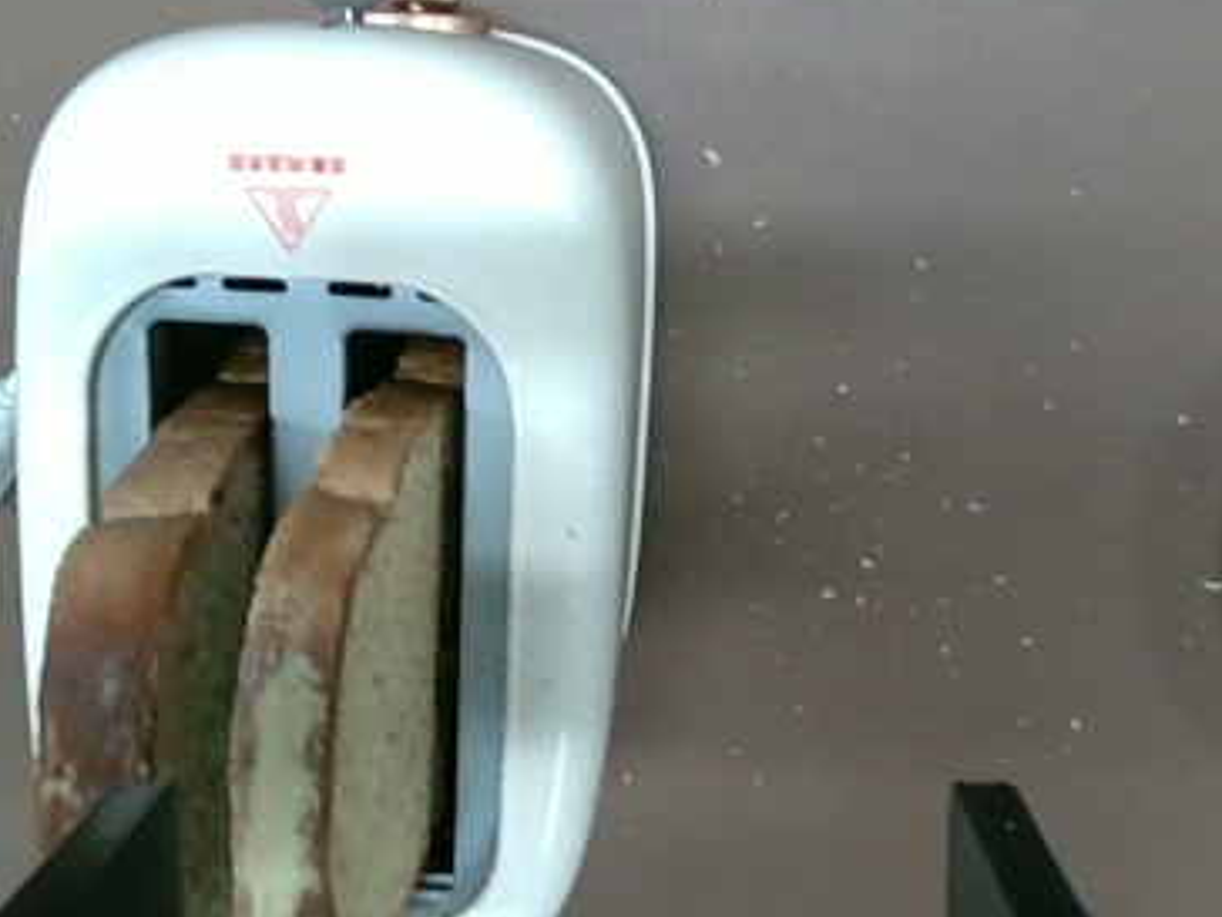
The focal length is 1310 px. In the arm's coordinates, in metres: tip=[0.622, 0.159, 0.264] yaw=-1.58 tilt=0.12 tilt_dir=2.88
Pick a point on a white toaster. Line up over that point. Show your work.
White toaster: pixel (569, 539)
Spot straight below the gripper: (621, 494)
Offset right in the picture ≈ -0.011 m
Offset up in the picture ≈ -0.007 m
Picture right, in the arm's axes = (cos(yaw), sin(yaw)) = (cos(-1.58), sin(-1.58)) = (-0.009, -1.000)
Picture up, in the arm's axes = (-sin(yaw), cos(yaw)) = (1.000, -0.009)
Move = offset right × picture right + offset up × picture up = -0.011 × (-0.009, -1.000) + (-0.007) × (1.000, -0.009) = (-0.007, 0.011) m
New position = tip + move = (0.622, 0.159) + (-0.007, 0.011) = (0.615, 0.170) m
Distance to move = √((-0.007)² + 0.011²) = 0.013 m
Lined up before moving (within 0.02 m)? 0.013 < 0.02, so yes
